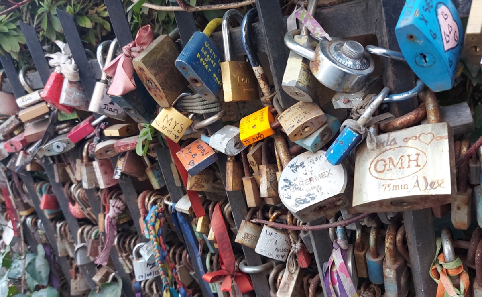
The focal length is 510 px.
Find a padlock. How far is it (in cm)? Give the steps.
Position in the image: (407, 167)
Edge pixels: (356, 210), (450, 131)
Apparent span = √((450 - 356)² + (210 - 131)²) = 123 px
True span ≈ 9.1 cm
Depth = focal length · true span / apparent span = 510 · 9.1 / 123 = 37.7 cm
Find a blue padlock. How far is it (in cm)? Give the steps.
Position in the image: (202, 62)
Edge pixels: (204, 98), (208, 24)
Apparent span = √((208 - 204)² + (98 - 24)²) = 74 px
True span ≈ 6.7 cm
Depth = focal length · true span / apparent span = 510 · 6.7 / 74 = 46.2 cm
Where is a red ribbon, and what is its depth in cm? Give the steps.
Position in the image: (225, 259)
Edge pixels: (214, 208), (242, 292)
Apparent span = √((242 - 214)² + (292 - 208)²) = 89 px
True span ≈ 10.4 cm
Depth = focal length · true span / apparent span = 510 · 10.4 / 89 = 59.6 cm
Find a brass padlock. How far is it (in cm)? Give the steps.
Position in the image: (235, 69)
Edge pixels: (227, 11), (241, 100)
Apparent span = √((241 - 227)² + (100 - 11)²) = 90 px
True span ≈ 8.2 cm
Depth = focal length · true span / apparent span = 510 · 8.2 / 90 = 46.5 cm
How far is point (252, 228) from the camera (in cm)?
54.8
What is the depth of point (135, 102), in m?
0.53
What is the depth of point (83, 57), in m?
0.61
